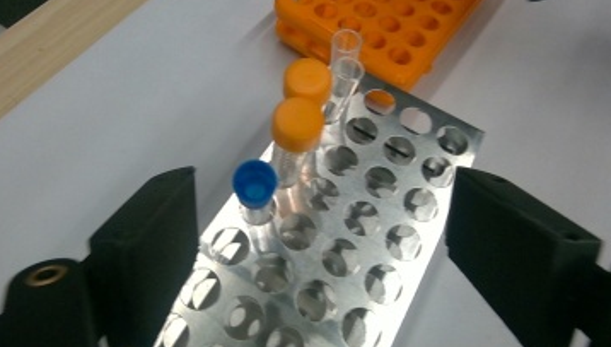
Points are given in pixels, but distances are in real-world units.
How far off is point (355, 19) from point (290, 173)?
16.5cm

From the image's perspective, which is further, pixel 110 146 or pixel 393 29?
pixel 393 29

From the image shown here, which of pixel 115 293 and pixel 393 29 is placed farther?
pixel 393 29

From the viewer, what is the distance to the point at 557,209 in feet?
0.943

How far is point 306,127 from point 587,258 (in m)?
0.099

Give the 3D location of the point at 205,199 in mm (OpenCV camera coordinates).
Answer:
(-71, 18, 262)

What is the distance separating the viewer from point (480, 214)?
86 mm

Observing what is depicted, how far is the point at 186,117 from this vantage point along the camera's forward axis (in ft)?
0.946

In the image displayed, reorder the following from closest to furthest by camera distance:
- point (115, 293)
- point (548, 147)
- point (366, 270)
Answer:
point (115, 293) < point (366, 270) < point (548, 147)

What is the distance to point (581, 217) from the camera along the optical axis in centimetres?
28.6

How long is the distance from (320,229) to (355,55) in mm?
90

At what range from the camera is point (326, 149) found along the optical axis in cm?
20.3

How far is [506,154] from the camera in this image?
0.993ft

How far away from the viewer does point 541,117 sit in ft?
1.056

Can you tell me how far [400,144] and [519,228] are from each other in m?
0.143

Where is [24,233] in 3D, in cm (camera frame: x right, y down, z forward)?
(-18.8, 4.0, 23.9)

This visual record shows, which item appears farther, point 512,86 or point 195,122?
point 512,86

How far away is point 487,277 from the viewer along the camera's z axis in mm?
85

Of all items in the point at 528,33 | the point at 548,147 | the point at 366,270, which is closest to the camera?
the point at 366,270

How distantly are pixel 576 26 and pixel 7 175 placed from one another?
1.691ft

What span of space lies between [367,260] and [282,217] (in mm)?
46

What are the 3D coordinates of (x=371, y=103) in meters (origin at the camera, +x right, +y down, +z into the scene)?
(0.040, -0.042, 0.226)

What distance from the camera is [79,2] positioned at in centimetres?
35.5
